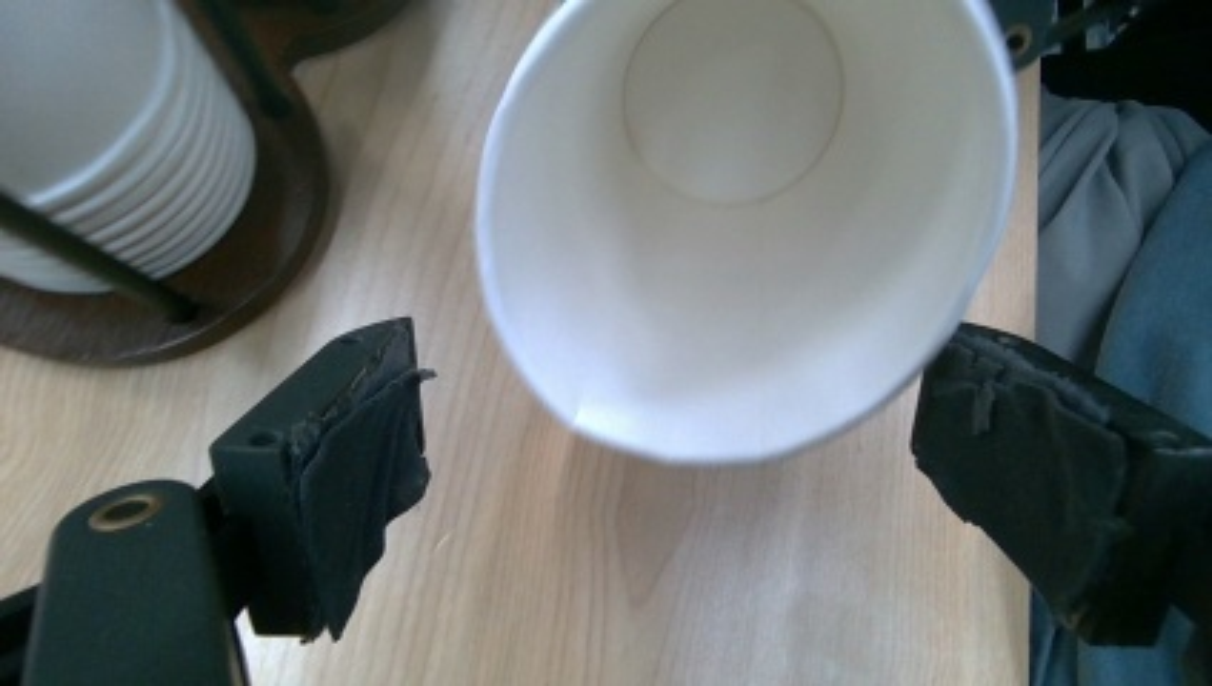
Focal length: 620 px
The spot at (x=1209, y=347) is 0.039 meters above the table.
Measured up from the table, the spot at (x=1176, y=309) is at 0.031 meters.
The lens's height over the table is 0.182 meters.
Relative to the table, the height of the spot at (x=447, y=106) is 0.000 meters.
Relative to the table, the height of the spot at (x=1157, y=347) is 0.030 meters.
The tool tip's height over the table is 0.074 meters.
